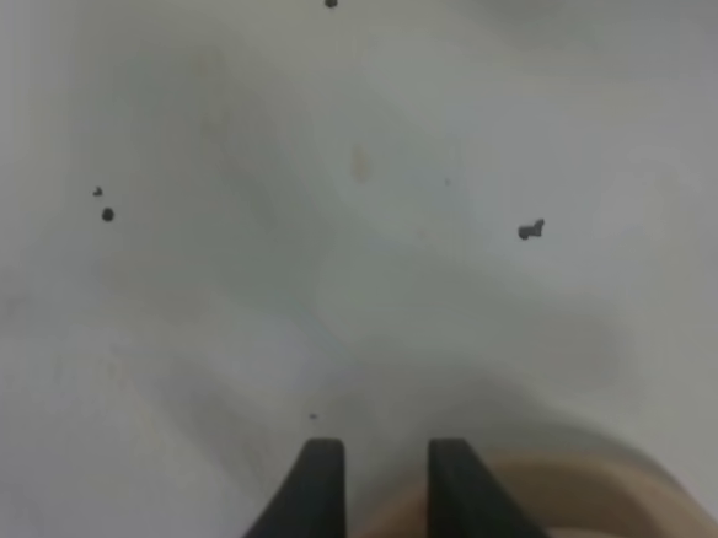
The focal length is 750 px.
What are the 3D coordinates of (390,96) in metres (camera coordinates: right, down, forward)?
(0.007, -0.038, 0.165)

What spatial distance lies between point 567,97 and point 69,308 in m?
0.120

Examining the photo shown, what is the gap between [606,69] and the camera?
0.163 metres

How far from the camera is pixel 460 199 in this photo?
166 millimetres

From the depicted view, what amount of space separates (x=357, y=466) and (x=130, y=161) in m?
0.086

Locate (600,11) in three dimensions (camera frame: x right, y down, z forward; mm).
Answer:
(52, -55, 162)

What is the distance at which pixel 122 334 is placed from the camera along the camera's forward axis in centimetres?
17.0

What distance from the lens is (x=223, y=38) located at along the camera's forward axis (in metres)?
0.164

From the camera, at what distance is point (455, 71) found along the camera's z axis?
164mm

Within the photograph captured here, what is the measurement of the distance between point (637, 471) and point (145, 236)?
12.2 cm

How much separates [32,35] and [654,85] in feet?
0.446

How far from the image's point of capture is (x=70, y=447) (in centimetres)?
17.3

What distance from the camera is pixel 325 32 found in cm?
16.4

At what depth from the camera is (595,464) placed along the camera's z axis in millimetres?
167

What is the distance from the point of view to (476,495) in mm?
99

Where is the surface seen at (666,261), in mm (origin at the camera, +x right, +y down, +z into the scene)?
(68, -2, 166)

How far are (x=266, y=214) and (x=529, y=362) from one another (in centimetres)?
6.8

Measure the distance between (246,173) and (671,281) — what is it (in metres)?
0.097
